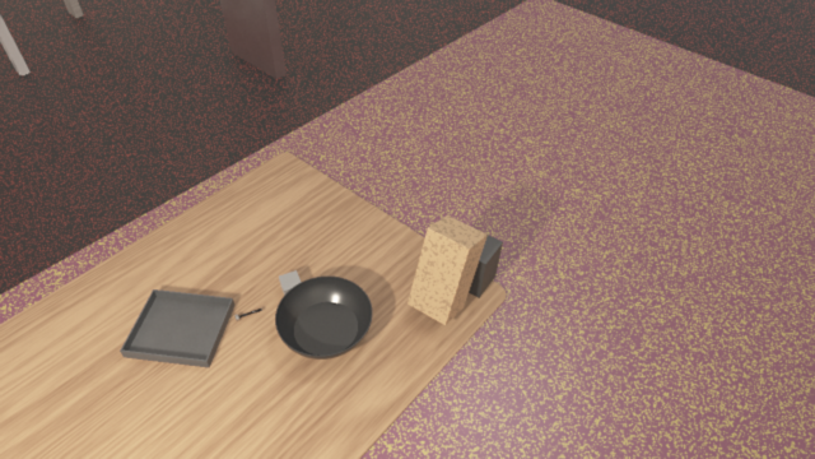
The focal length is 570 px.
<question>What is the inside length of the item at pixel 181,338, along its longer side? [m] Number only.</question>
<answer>0.09</answer>
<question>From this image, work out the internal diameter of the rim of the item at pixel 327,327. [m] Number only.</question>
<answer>0.10</answer>
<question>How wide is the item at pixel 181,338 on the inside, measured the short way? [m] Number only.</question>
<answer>0.07</answer>
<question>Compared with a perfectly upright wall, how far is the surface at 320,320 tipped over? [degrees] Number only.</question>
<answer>90</answer>
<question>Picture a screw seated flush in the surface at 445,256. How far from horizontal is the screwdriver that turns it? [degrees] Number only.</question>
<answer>20</answer>
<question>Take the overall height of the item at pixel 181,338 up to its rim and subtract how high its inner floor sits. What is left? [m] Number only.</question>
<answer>0.01</answer>
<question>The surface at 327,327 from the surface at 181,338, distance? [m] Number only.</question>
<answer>0.15</answer>
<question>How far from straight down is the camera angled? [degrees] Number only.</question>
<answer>44</answer>
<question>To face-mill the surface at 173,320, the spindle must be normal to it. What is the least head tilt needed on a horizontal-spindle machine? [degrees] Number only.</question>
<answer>90</answer>
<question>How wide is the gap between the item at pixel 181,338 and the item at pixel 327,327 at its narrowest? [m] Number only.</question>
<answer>0.06</answer>
